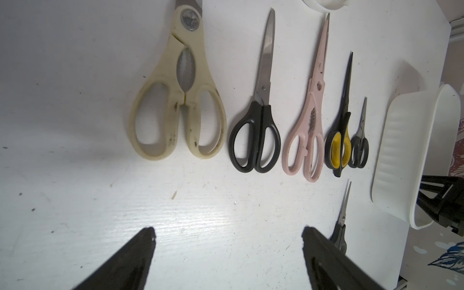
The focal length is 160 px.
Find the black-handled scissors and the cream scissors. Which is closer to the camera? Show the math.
Black-handled scissors: pixel (360, 144), depth ≈ 28.6 cm
Cream scissors: pixel (186, 36), depth ≈ 13.4 cm
Compare the depths: 13.4 < 28.6
Closer to the camera: cream scissors
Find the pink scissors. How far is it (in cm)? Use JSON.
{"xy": [308, 131], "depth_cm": 22.7}
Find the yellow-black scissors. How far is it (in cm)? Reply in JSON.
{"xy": [337, 155], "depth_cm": 24.9}
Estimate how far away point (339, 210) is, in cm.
29.1
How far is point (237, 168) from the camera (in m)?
0.172
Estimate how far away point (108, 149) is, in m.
0.128
